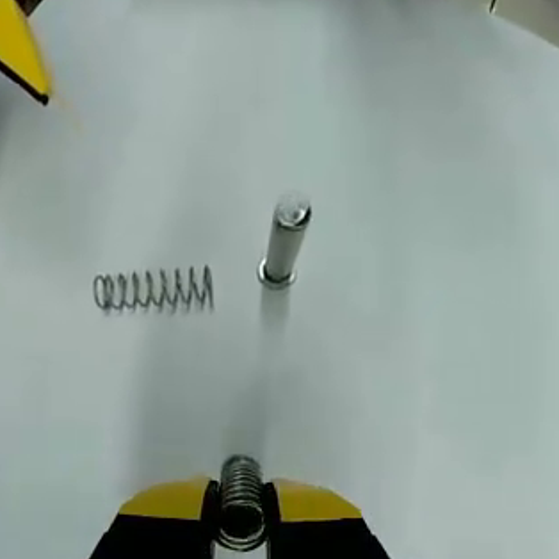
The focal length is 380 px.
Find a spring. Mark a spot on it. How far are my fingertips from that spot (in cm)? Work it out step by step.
Where the fingertips would meet: at (244, 491), depth ≈ 12.5 cm
Spring: at (161, 289), depth ≈ 16.7 cm
Forward = object depth - fingertip depth = 16.7 - 12.5 = 4.2 cm
Right of the fingertips ≈ -3.6 cm
Down from the fingertips ≈ -7.5 cm
Straight-line distance = √(forward² + right² + down²) = √(4.2² + (-3.6)² + (-7.5)²) = 9.3 cm
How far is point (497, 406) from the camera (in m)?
0.151
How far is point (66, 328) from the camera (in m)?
0.164
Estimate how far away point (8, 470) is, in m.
0.149
